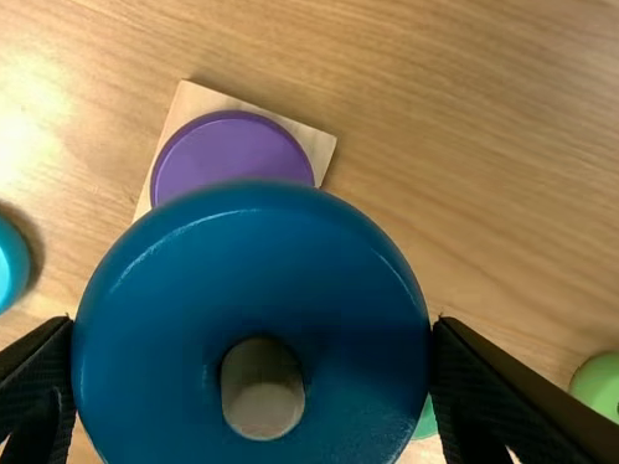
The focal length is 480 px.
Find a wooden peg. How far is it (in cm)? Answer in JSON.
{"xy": [262, 403], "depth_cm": 7.5}
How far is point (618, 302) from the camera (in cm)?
29.6
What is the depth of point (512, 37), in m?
0.258
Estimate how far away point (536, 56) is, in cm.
26.1
